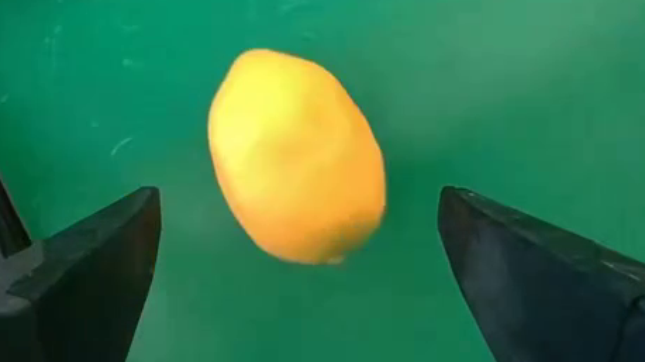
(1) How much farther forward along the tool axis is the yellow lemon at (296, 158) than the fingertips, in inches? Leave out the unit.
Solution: 1.2
